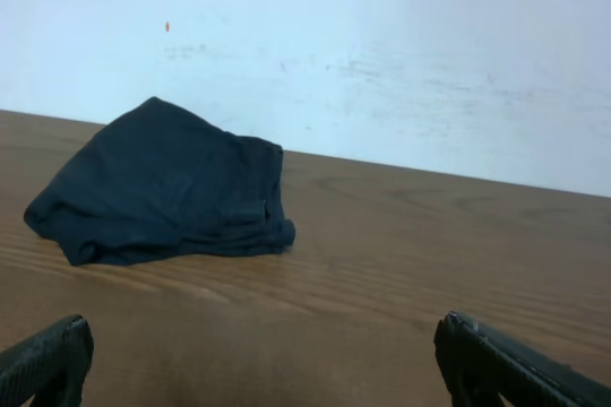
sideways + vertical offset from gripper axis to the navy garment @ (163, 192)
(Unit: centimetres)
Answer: Move 11 centimetres to the left and 9 centimetres down.
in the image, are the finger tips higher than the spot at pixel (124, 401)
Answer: Yes.
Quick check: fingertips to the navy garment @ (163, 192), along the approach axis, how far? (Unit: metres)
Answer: 0.30 metres ahead.
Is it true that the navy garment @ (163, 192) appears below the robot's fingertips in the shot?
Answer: No.
